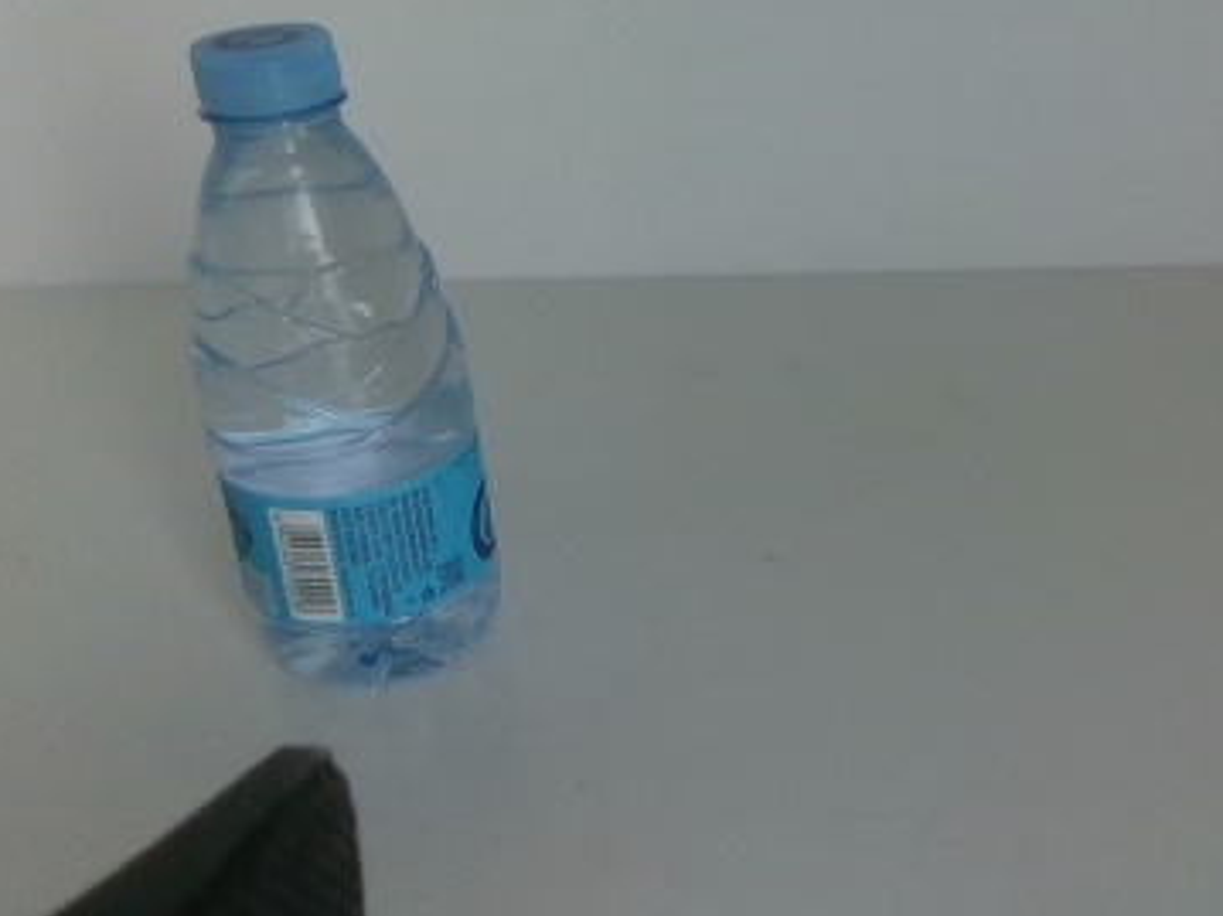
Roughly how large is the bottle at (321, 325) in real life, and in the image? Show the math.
Physical span ≈ 16.7 cm
Edge pixels: (259, 28), (396, 678)
Span in the image = √((396 − 259)² + (678 − 28)²) = 664 px
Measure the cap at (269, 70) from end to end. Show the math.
Physical span ≈ 3.1 cm
Edge pixels: (194, 83), (335, 59)
Span in the image = √((335 − 194)² + (83 − 59)²) = 143 px
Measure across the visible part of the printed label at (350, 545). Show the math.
Physical span ≈ 6.3 cm
Edge pixels: (244, 561), (490, 524)
Span in the image = √((490 − 244)² + (561 − 524)²) = 249 px
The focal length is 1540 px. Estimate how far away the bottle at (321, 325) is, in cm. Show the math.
Depth = focal length × physical span ÷ span in the image = 1540 × 16.7 ÷ 664 = 38.7 cm
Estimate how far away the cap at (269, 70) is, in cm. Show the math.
Depth = focal length × physical span ÷ span in the image = 1540 × 3.1 ÷ 143 = 33.4 cm
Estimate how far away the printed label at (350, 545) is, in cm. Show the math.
Depth = focal length × physical span ÷ span in the image = 1540 × 6.3 ÷ 249 = 39.0 cm
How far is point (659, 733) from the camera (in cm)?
38.6
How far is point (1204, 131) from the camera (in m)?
0.599
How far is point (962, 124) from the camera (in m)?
0.599
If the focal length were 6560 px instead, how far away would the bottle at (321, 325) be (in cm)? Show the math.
Depth = focal length × physical span ÷ span in the image = 6560 × 16.7 ÷ 664 = 165.0 cm
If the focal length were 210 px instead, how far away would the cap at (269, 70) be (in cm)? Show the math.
Depth = focal length × physical span ÷ span in the image = 210 × 3.1 ÷ 143 = 4.6 cm
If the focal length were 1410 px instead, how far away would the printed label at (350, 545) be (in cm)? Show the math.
Depth = focal length × physical span ÷ span in the image = 1410 × 6.3 ÷ 249 = 35.7 cm
